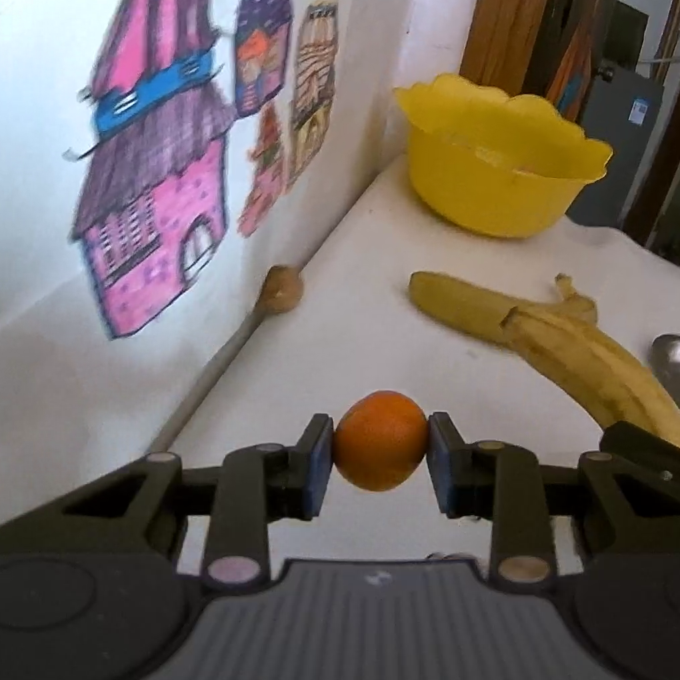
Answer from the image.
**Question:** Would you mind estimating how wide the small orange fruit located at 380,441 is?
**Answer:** 2.7 cm.

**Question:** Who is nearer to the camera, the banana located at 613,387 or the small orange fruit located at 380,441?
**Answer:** The small orange fruit.

